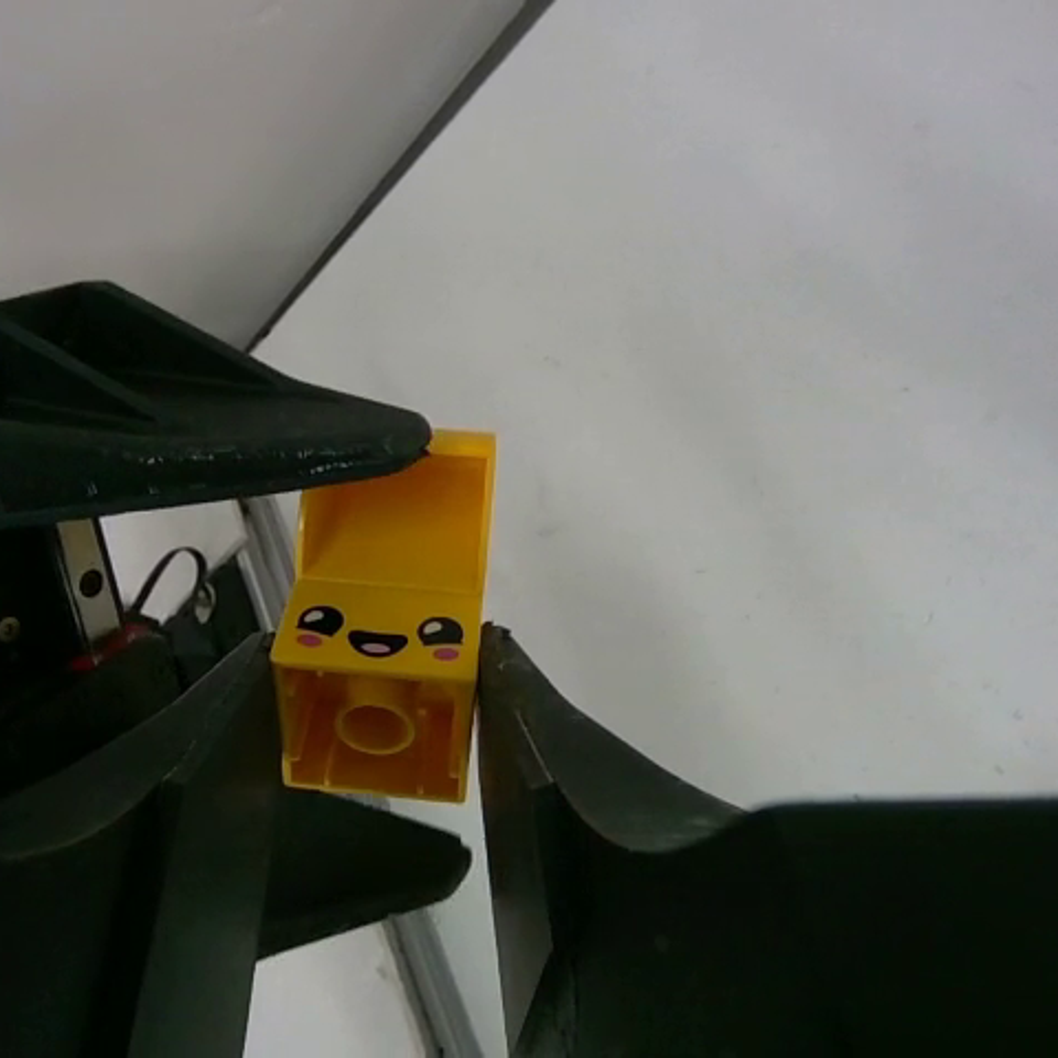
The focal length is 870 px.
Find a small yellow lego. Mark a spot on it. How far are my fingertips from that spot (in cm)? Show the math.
Where the fingertips would meet: at (381, 648), depth: about 14.9 cm
Small yellow lego: at (375, 649), depth: about 13.4 cm
Ahead = object depth - fingertip depth = 13.4 - 14.9 = -1.5 cm
Right of the fingertips: about 0.0 cm
Down from the fingertips: about -0.2 cm
Straight-line distance = sqrt(ahead^2 + right^2 + down^2) = sqrt((-1.5)^2 + 0.0^2 + (-0.2)^2) = 1.5 cm
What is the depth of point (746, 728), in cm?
36.4
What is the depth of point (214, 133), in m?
0.609
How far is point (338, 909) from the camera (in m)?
0.165
